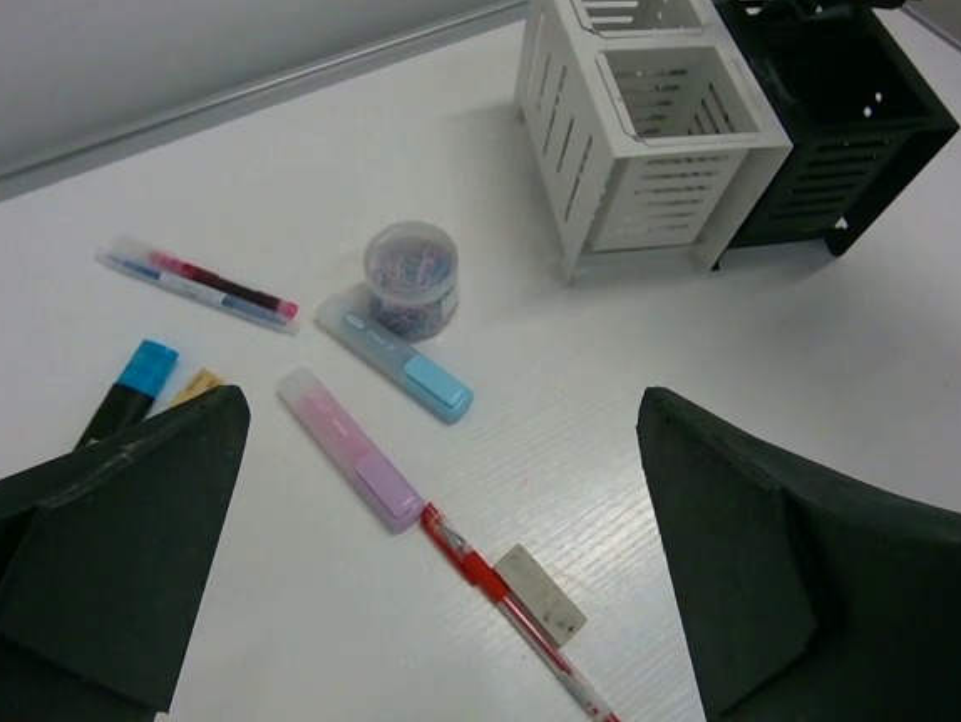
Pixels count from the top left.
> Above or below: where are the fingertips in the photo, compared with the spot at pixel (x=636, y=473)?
Above.
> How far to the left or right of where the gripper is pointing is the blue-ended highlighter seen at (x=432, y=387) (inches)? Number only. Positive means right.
-0.5
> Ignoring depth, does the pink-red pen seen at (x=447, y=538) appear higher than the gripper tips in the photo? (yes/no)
No.
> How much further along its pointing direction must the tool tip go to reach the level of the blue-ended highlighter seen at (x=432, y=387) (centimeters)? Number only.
14.4
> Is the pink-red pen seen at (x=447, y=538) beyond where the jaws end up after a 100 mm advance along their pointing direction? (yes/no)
No.
